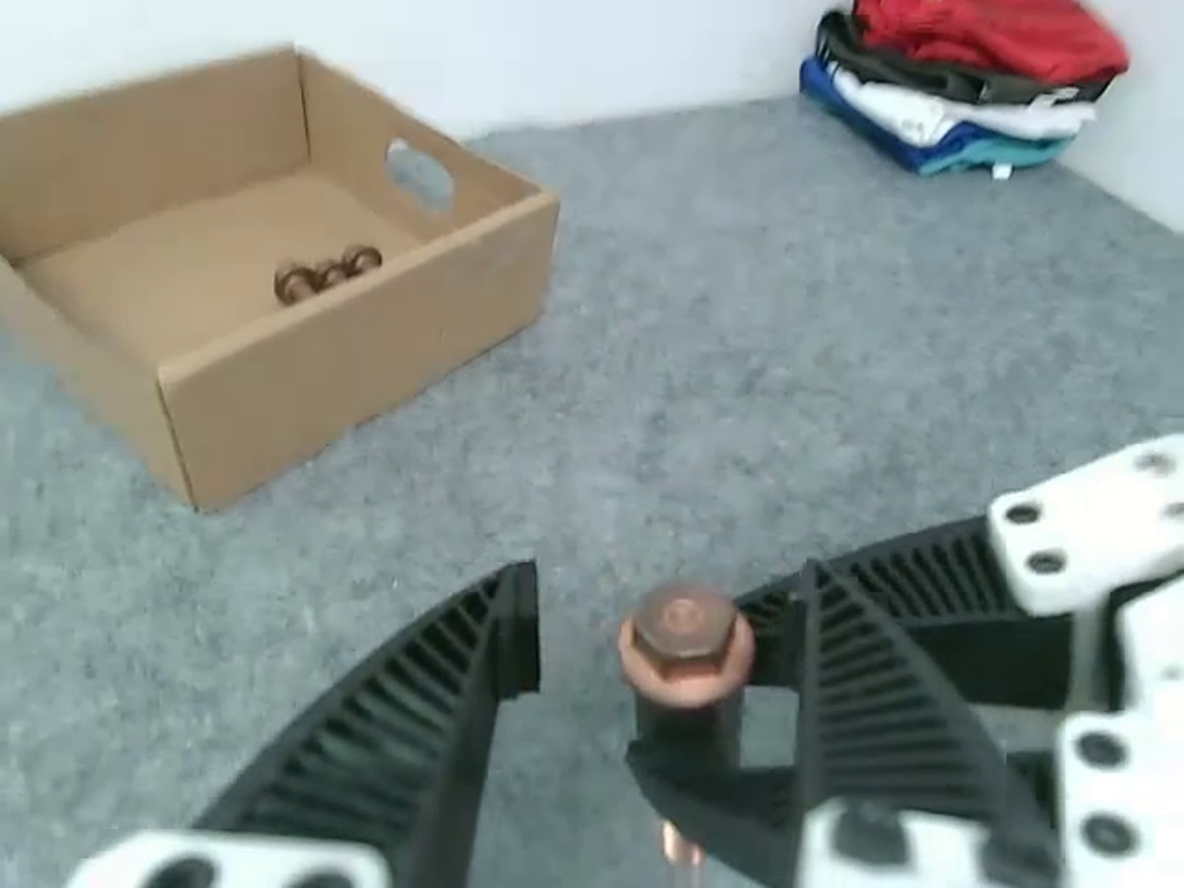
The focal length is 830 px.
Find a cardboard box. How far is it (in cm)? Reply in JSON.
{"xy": [350, 370], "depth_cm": 32.5}
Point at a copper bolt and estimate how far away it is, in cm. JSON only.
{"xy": [685, 644], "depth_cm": 12.5}
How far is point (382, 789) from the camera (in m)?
0.09
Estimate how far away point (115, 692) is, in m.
0.26
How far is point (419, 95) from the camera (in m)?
0.52
